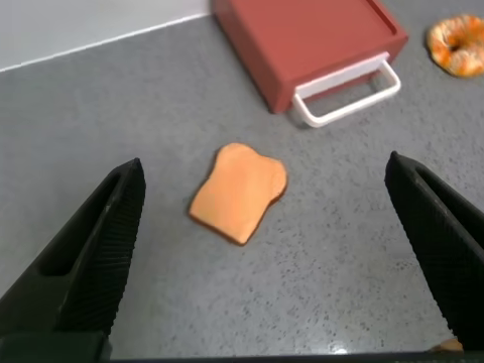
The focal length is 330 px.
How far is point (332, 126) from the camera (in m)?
0.46
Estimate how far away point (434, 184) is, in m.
0.10
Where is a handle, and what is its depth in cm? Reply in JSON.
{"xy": [375, 64], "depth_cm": 45.0}
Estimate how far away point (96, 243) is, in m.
0.09
